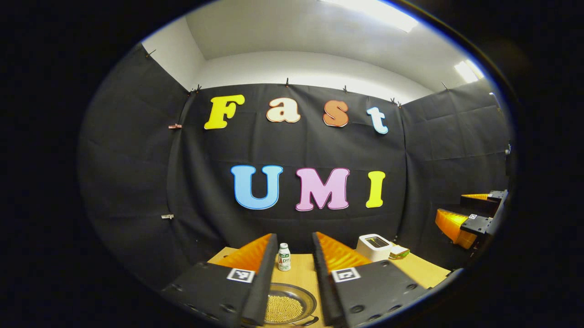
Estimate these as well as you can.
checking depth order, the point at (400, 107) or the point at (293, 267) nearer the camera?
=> the point at (293, 267)
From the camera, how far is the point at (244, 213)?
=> 88.0 centimeters
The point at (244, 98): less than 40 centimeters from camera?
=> no
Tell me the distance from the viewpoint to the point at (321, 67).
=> 107.4 centimeters
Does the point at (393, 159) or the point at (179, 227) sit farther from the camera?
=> the point at (393, 159)
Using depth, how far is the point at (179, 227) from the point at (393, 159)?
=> 171.7 centimeters
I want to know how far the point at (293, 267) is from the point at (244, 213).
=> 49.6 centimeters
